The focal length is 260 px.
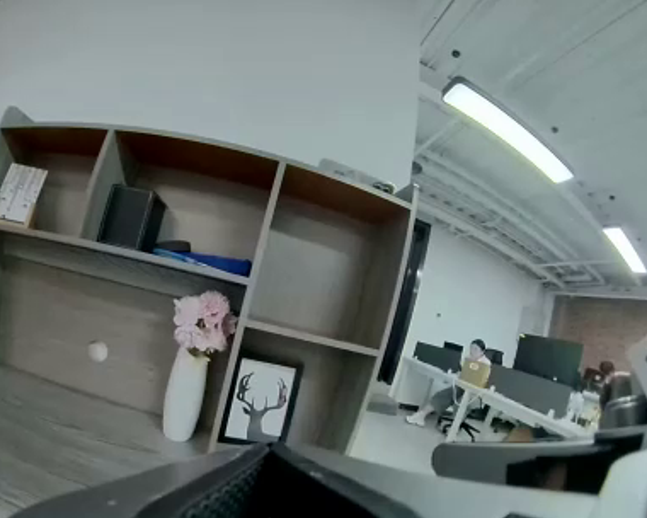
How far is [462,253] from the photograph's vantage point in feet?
12.927

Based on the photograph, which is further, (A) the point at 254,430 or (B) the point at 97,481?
(A) the point at 254,430

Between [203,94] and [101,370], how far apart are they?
0.700m

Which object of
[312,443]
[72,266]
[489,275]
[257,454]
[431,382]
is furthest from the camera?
[489,275]

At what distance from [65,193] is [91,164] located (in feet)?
0.296

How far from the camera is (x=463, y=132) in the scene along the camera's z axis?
2.233 meters

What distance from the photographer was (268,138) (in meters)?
0.576

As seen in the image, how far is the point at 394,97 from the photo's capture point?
0.701m

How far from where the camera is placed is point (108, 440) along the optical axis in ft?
0.865

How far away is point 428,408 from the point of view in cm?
292.7

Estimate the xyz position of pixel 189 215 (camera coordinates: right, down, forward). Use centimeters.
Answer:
(-27.5, -10.2, 49.9)

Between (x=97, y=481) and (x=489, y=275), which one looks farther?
(x=489, y=275)

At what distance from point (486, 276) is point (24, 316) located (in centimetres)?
495.1

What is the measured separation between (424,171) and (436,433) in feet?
9.817

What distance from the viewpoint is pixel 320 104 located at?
0.628m

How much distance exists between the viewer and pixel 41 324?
0.346 metres

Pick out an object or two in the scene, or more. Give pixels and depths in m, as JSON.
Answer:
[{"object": "round knob", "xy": [99, 351], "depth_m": 0.391}]

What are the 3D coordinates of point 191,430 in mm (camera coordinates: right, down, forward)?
(-247, 330, 376)
